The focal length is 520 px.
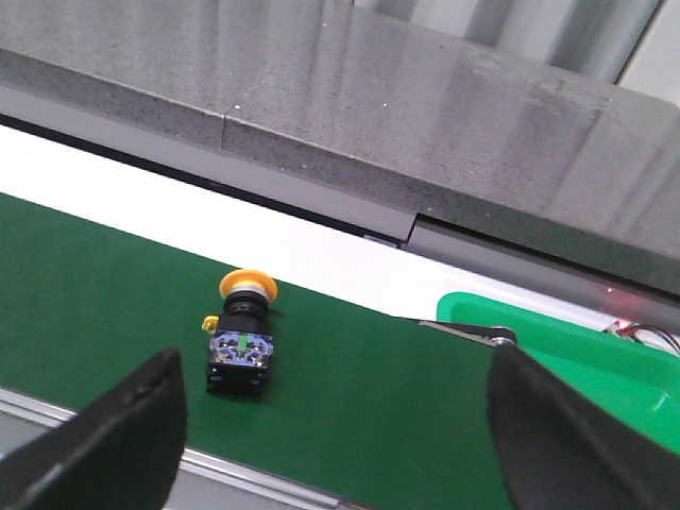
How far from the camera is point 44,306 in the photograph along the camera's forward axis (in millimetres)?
331

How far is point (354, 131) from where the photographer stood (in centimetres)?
58.6

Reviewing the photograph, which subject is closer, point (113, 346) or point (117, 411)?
point (117, 411)

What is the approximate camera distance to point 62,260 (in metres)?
0.365

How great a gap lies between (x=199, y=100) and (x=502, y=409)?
0.515 meters

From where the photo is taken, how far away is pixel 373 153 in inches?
21.83

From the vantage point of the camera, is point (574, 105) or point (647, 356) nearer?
point (647, 356)

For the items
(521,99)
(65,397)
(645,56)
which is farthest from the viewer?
(645,56)

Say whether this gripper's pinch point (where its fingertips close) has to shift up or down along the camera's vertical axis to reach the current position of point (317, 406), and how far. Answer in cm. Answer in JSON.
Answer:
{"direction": "down", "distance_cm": 6.8}

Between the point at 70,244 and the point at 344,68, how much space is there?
0.488 metres

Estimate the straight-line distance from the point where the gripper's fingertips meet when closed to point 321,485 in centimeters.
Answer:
19.2

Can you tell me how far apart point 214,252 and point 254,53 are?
1.059 feet

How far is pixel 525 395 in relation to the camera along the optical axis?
3.43 inches

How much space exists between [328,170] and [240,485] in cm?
33.9

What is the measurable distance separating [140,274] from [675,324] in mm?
557

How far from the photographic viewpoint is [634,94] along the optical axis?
103.3 cm

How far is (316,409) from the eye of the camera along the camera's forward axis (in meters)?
0.318

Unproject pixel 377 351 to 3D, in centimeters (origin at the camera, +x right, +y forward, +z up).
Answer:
(2.9, 36.7, -7.6)

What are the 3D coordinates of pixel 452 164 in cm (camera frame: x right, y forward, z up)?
(12.8, 58.1, 8.7)

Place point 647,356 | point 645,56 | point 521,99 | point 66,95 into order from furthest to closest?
point 645,56
point 521,99
point 66,95
point 647,356

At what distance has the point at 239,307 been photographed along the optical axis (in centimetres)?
34.0

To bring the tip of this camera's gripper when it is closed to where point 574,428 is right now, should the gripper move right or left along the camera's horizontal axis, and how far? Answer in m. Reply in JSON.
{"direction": "right", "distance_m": 0.029}

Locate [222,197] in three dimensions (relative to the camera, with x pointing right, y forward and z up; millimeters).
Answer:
(-128, 589, 51)

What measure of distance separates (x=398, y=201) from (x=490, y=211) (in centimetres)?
9.4

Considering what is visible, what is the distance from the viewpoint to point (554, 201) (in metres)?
0.565

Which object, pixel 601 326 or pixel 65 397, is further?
pixel 601 326

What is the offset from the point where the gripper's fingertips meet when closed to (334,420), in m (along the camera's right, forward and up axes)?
(-0.004, 0.199, -0.075)
